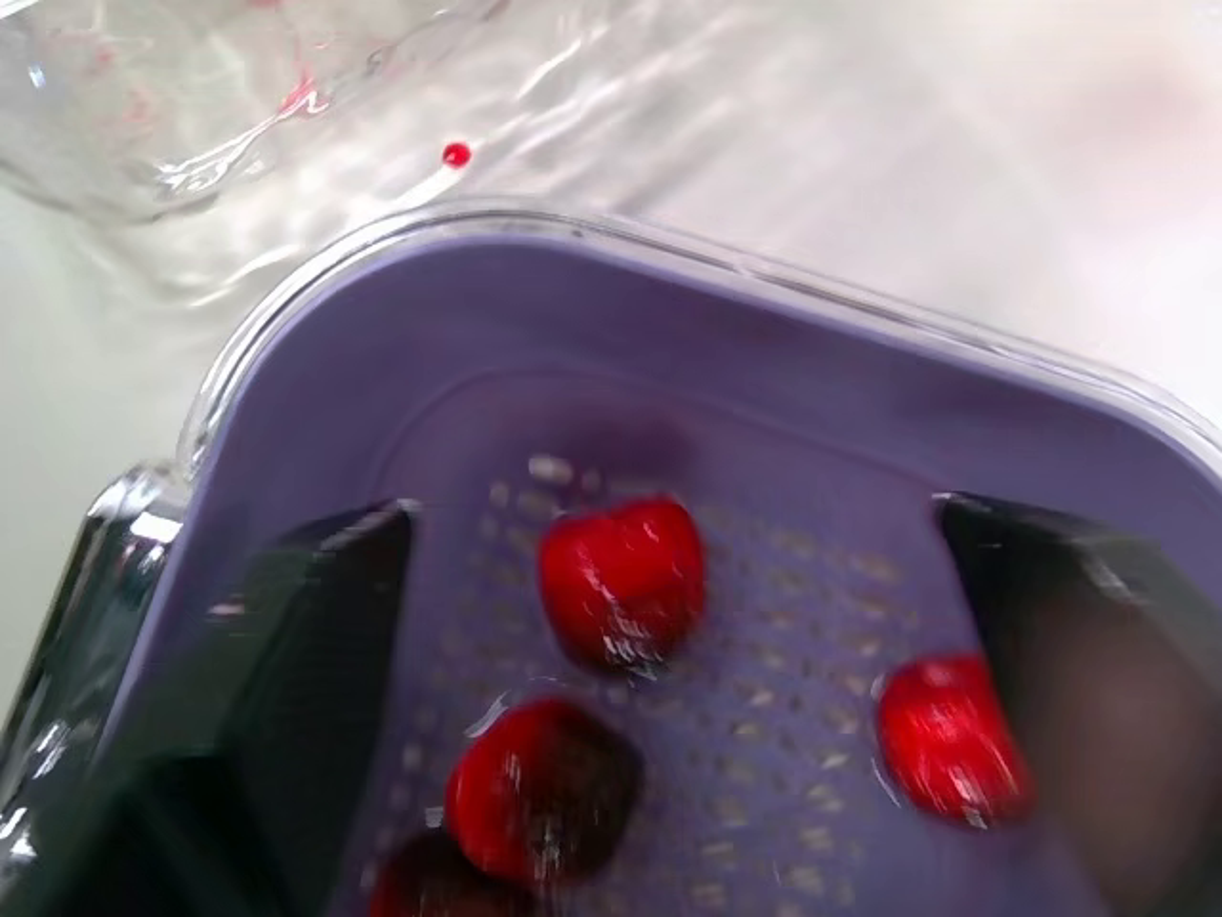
the red cherry at 621,574 est. width (inches): 1.2
the red cherry at 621,574 camera distance (inches): 5.4
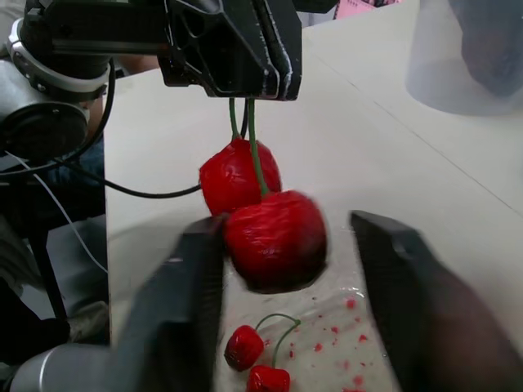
the thin green stem at 297,322 camera distance (inches): 10.2
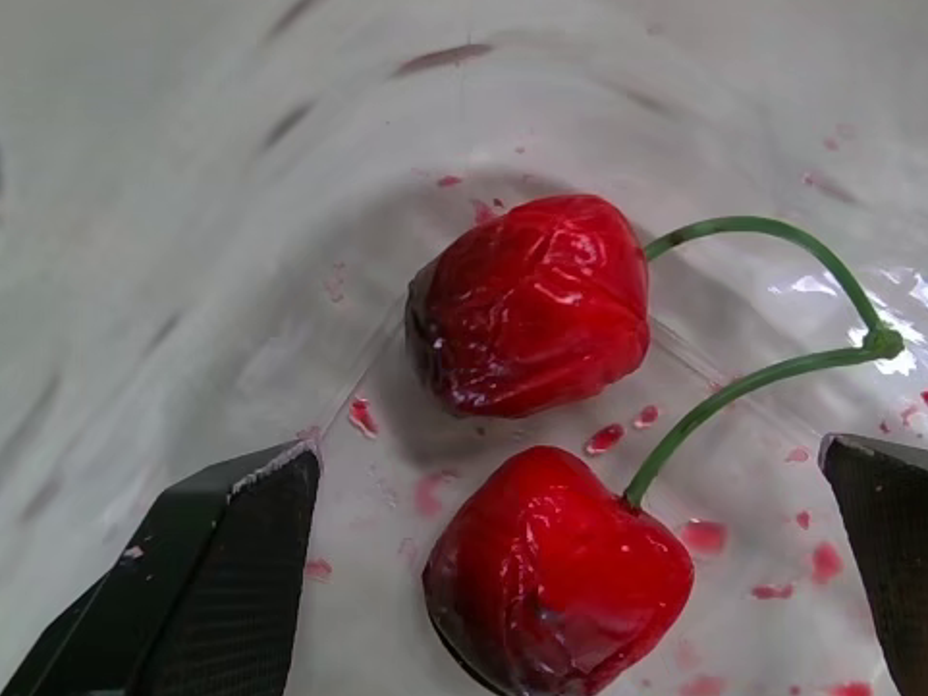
the green stem at 882,342 camera distance (inches): 4.4
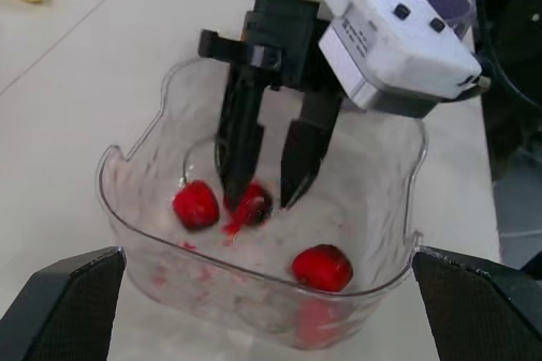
the red cherry at 194,205 camera distance (inches): 10.5
